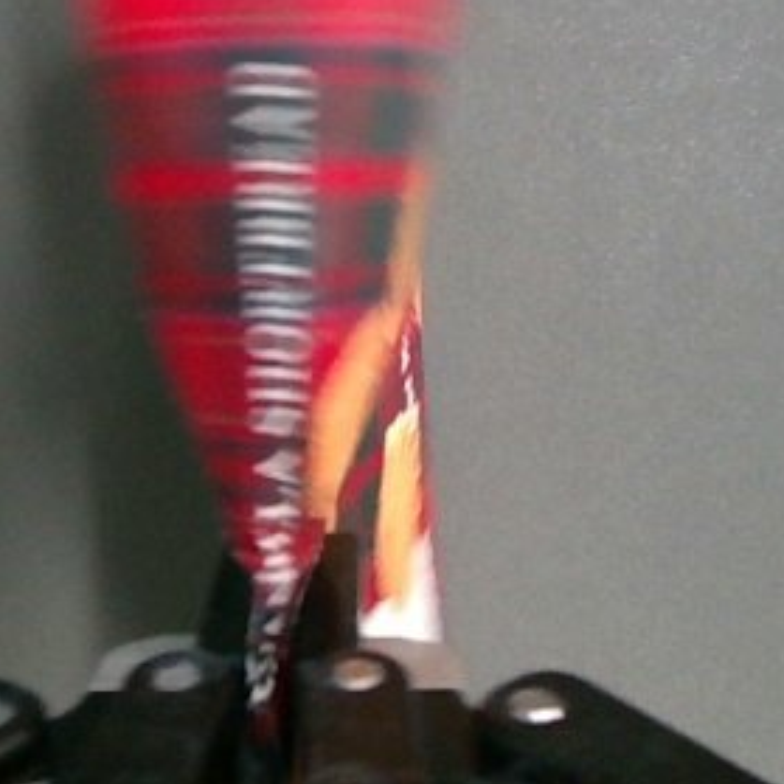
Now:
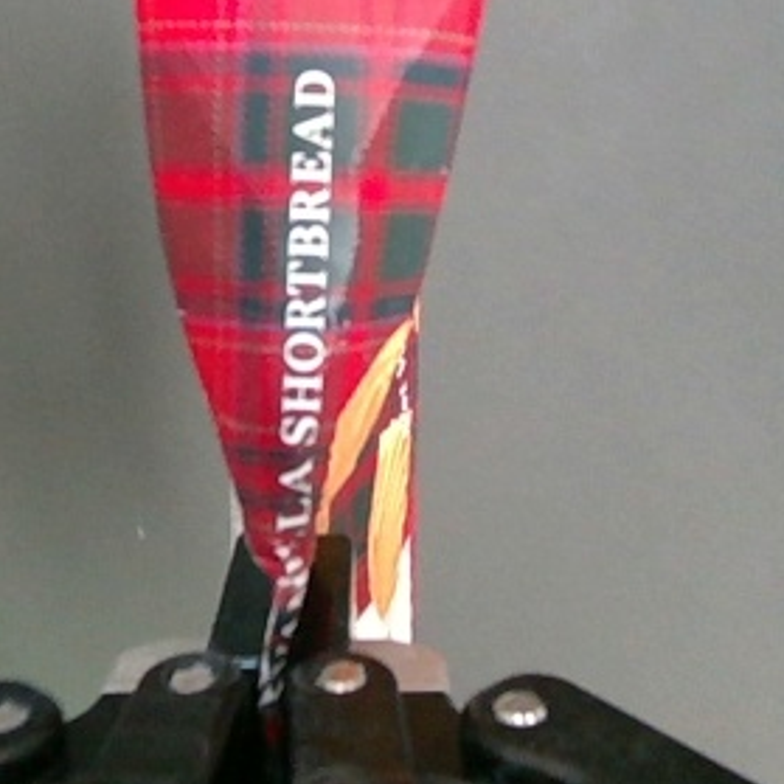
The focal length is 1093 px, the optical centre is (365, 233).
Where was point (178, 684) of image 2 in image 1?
on the gripper
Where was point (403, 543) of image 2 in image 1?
moved
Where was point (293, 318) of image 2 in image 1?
moved
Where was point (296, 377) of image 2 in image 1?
moved
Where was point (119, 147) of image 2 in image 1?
[12, 391]
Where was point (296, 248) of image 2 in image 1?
moved
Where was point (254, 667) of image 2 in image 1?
on the gripper
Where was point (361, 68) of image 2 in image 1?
moved
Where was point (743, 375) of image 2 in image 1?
out of view
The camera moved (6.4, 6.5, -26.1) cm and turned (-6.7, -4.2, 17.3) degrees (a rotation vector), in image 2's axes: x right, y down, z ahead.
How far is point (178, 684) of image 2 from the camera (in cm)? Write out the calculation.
Same point in image 1: it moves with the camera, so can't triangulate
Estimated depth ≈ 11.5 cm
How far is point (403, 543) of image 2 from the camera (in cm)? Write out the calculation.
Same point in image 1: it moved, so can't triangulate
Estimated depth ≈ 17.7 cm
